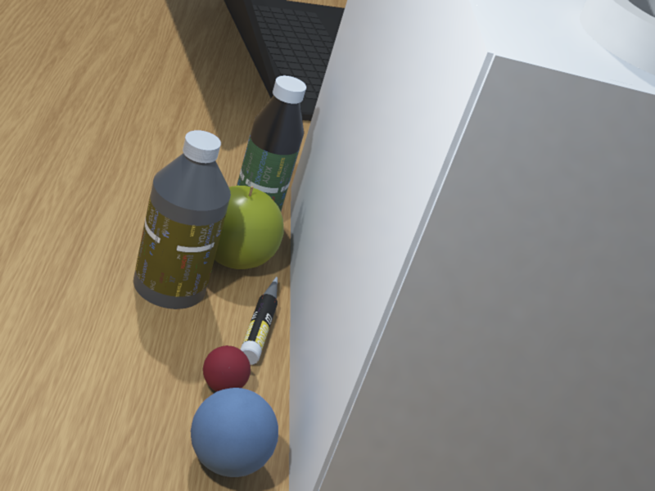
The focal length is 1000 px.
Question: What's the distance to the ball at (226, 368) from the camera position? Measure in m.
Answer: Looks like 0.813 m.

Question: I'd like the distance from the camera to the bottle at (182, 226). Measure in m.
Answer: I'd estimate 0.850 m.

Question: Is the marker at (260, 323) or point (335, 8) the nearer one?
Answer: Pretty sure it's the marker at (260, 323).

Question: I want to know how far point (288, 203) is from the camera. Measure in m.
Answer: Close to 1.094 m.

Question: Report the depth value at point (574, 259). Measure in m.
Answer: Somewhere near 0.573 m.

Question: depth from camera for point (557, 119)
Measure in m.
Answer: The depth is 0.518 m.

Question: point (299, 281) or point (29, 128) nearer to camera
Answer: Point (299, 281) is the nearer one.

Question: How far back from the lens is point (279, 24)? Measure in m.
Answer: Somewhere near 1.432 m.

